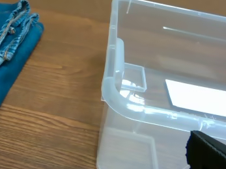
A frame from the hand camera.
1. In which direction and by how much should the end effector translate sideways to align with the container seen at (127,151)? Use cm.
right 4.2
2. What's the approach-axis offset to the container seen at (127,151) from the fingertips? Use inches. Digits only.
2.9
